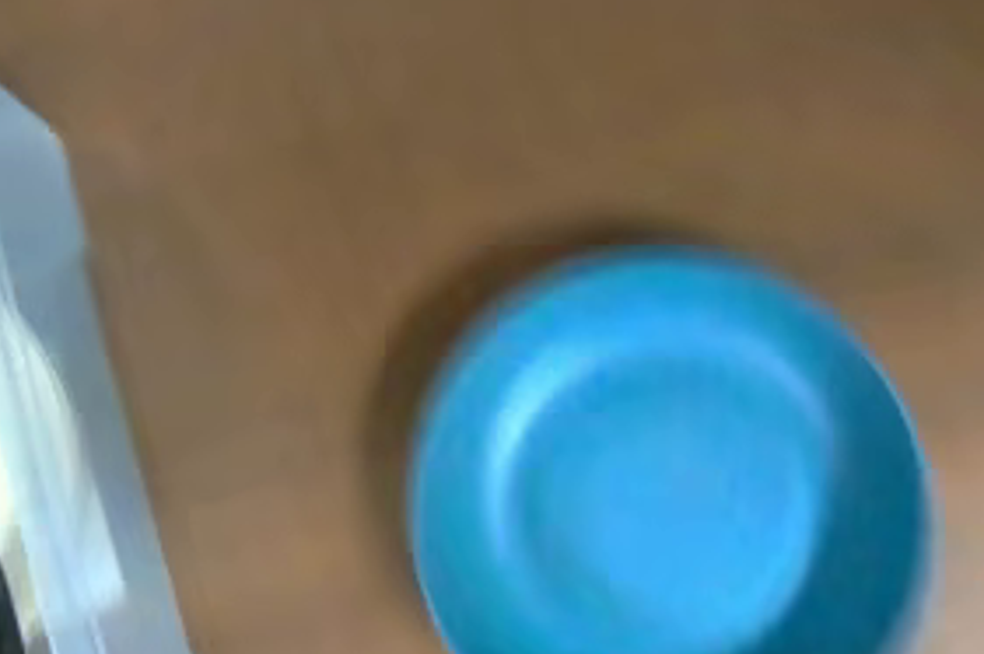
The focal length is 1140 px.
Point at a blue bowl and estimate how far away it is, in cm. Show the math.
Pixel: (674, 484)
Opposite edges: (411, 515), (933, 515)
Span in pixels = 933 - 411 = 522 px
Actual span ~ 21.0 cm
Distance from the camera = focal length * actual span / span in pixels = 1140 * 21.0 / 522 = 45.9 cm
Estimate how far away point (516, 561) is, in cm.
49.2
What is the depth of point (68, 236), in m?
0.537
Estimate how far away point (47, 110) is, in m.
0.588
